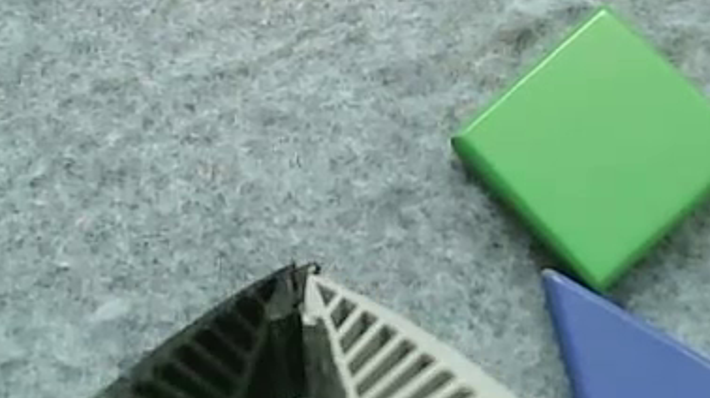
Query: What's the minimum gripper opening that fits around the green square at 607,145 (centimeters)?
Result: 3.5
